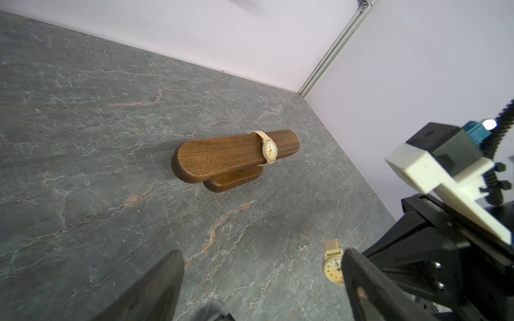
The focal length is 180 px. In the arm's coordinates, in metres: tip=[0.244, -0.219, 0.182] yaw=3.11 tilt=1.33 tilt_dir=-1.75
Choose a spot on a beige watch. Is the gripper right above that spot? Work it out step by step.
Beige watch: at (332, 254)
Going straight down, the gripper lands at: (181, 312)
Error right in the picture ≈ 0.096 m
Error up in the picture ≈ 0.029 m
Picture right, in the arm's axes = (cos(yaw), sin(yaw)) = (cos(3.11), sin(3.11)) = (-1.000, 0.032)
Picture up, in the arm's axes = (-sin(yaw), cos(yaw)) = (-0.032, -1.000)
Move = error right × picture right + error up × picture up = 0.096 × (-1.000, 0.032) + 0.029 × (-0.032, -1.000) = (-0.097, -0.026) m
New position = tip + move = (0.244, -0.219) + (-0.097, -0.026) = (0.147, -0.245) m
Length of the move = √((-0.097)² + (-0.026)²) = 0.100 m
Lined up (within 0.02 m)? 0.100 ≥ 0.02, so no
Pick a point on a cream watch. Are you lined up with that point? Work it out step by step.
Cream watch: at (270, 151)
Going straight down, the gripper lands at: (181, 312)
Error right in the picture ≈ 0.063 m
Error up in the picture ≈ 0.189 m
Picture right, in the arm's axes = (cos(yaw), sin(yaw)) = (cos(3.11), sin(3.11)) = (-1.000, 0.032)
Picture up, in the arm's axes = (-sin(yaw), cos(yaw)) = (-0.032, -1.000)
Move = error right × picture right + error up × picture up = 0.063 × (-1.000, 0.032) + 0.189 × (-0.032, -1.000) = (-0.069, -0.187) m
New position = tip + move = (0.244, -0.219) + (-0.069, -0.187) = (0.175, -0.406) m
Length of the move = √((-0.069)² + (-0.187)²) = 0.199 m
Lined up (within 0.02 m)? 0.199 ≥ 0.02, so no
